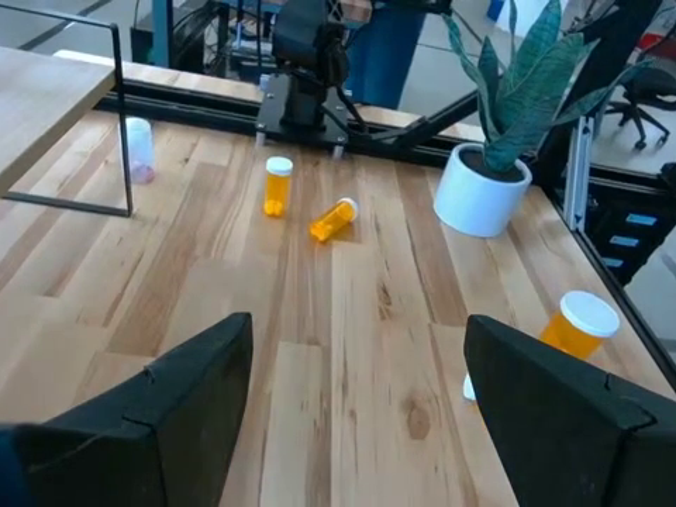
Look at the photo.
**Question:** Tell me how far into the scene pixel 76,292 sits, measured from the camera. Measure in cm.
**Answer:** about 37 cm

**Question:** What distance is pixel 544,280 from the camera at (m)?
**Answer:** about 0.51 m

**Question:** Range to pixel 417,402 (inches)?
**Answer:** about 14 in

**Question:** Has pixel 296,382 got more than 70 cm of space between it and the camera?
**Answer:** no

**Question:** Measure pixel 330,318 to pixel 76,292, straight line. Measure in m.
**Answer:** about 0.21 m

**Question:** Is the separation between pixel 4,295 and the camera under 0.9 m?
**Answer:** yes

